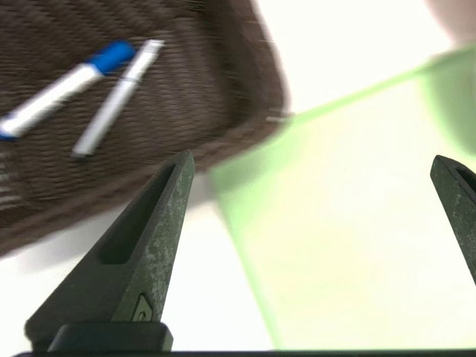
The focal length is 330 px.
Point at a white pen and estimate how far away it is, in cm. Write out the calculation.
Position in the image: (109, 111)
Edge pixels: (78, 157), (157, 39)
Span in the image = √((157 − 78)² + (157 − 39)²) = 142 px
True span ≈ 13.8 cm
Distance from the camera = focal length × true span ÷ span in the image = 330 × 13.8 ÷ 142 = 32.1 cm
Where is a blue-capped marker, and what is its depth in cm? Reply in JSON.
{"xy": [36, 108], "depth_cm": 31.4}
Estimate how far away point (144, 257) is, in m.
0.077
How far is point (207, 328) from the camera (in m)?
0.309
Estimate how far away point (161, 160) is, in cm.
31.5
